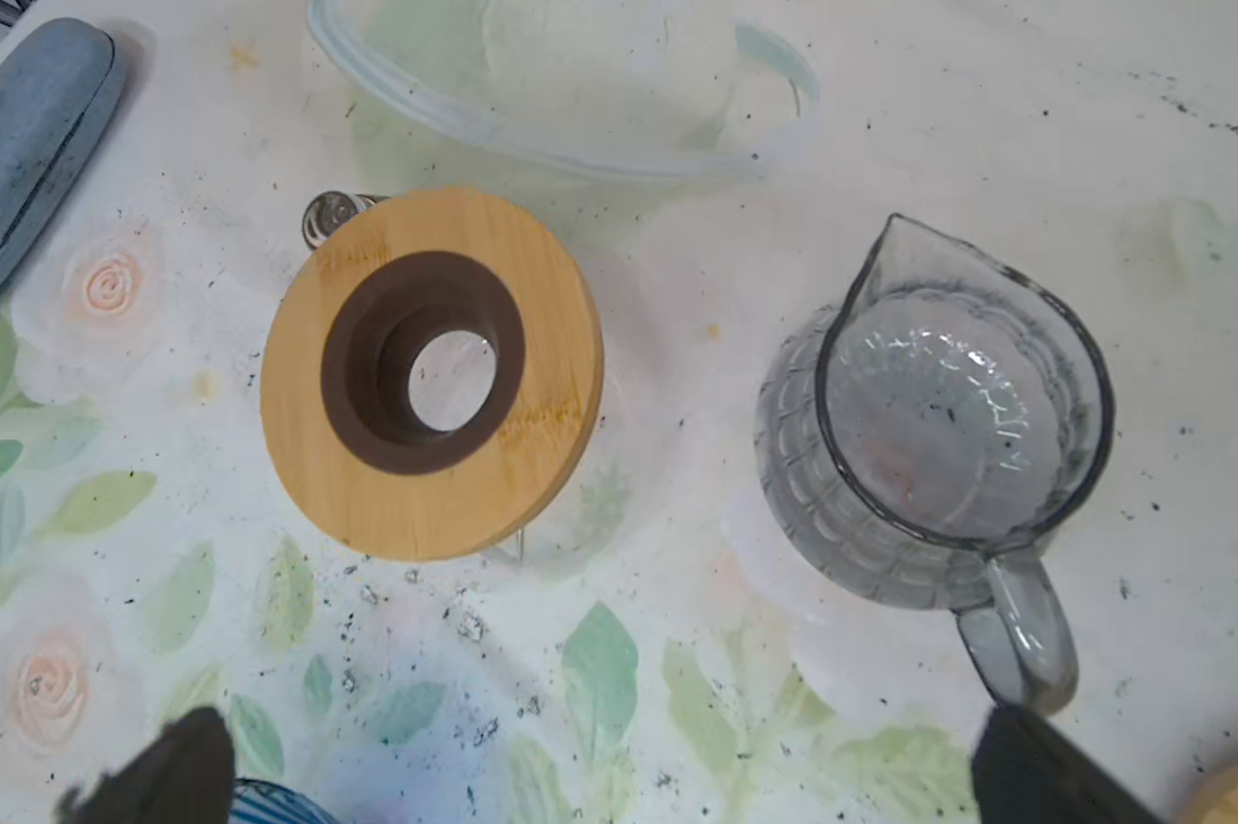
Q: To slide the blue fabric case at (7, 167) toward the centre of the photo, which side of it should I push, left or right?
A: left
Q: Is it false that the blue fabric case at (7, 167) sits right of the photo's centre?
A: yes
